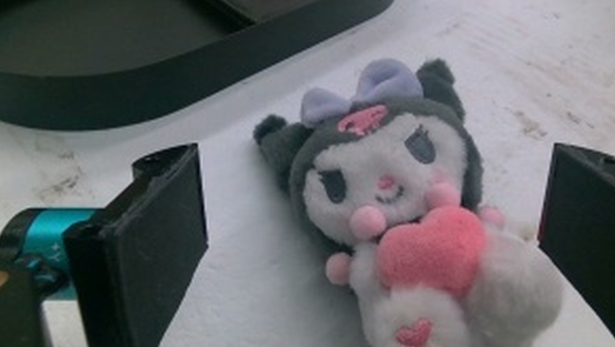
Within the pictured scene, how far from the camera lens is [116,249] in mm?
69

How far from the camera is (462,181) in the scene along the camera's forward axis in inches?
5.48

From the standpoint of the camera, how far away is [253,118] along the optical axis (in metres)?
0.224

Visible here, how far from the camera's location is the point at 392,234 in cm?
12.5

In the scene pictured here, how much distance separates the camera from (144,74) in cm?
20.0

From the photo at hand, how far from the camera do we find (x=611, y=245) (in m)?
0.080

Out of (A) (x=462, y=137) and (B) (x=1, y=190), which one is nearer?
(A) (x=462, y=137)

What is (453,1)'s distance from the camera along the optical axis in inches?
12.94

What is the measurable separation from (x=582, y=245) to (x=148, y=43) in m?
0.236

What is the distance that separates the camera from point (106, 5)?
27.8 centimetres

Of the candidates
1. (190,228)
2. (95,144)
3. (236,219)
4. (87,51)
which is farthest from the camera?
(87,51)

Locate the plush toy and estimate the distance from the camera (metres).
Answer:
(401, 230), 0.125 metres

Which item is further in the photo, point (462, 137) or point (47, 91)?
point (47, 91)

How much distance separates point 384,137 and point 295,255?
60mm

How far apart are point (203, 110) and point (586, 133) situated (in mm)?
203

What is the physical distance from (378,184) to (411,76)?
5.7cm

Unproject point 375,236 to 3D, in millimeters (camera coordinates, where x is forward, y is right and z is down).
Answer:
(133, 20, 18)

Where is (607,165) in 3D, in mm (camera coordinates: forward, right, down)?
(87, 59, -2)
